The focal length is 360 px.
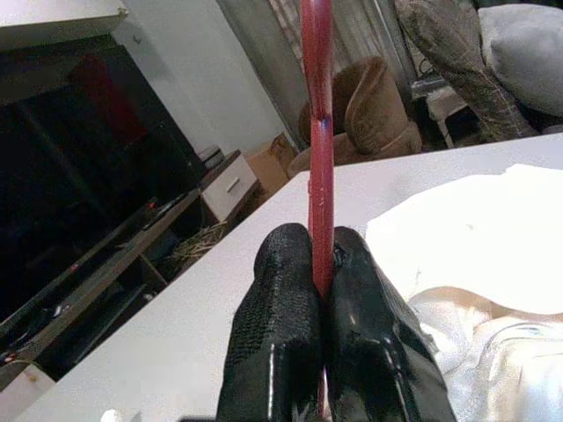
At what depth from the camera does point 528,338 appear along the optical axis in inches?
7.42

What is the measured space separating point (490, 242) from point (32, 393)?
4.090 ft

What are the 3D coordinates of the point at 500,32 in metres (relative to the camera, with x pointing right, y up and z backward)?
(0.489, 0.405, -0.797)

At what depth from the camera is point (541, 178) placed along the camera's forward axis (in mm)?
297

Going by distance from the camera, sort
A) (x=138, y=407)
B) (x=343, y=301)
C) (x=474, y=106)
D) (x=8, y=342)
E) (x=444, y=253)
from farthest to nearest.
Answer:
(x=8, y=342) → (x=474, y=106) → (x=138, y=407) → (x=444, y=253) → (x=343, y=301)

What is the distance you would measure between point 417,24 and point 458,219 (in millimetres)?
604

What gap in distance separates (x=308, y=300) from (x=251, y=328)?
12 millimetres

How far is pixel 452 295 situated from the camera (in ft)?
0.713

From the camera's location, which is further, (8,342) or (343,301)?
(8,342)

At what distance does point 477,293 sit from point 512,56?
0.677 m

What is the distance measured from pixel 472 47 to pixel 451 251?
679 mm

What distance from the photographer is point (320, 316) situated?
6.7cm

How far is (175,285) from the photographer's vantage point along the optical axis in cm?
60.1

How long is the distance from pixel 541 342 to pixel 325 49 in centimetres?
20.0

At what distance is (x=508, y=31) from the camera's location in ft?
2.324

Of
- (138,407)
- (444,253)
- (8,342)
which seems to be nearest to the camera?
(444,253)

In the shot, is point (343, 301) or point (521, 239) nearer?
point (343, 301)

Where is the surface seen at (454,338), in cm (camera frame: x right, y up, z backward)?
(9.6, -7.2, -20.1)

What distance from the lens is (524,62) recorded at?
0.686 meters

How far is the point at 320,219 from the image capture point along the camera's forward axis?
0.071 metres

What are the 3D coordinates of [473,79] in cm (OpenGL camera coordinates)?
(40.0, 27.9, -74.8)

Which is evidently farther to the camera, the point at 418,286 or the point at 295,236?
the point at 418,286

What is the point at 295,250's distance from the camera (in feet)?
0.253
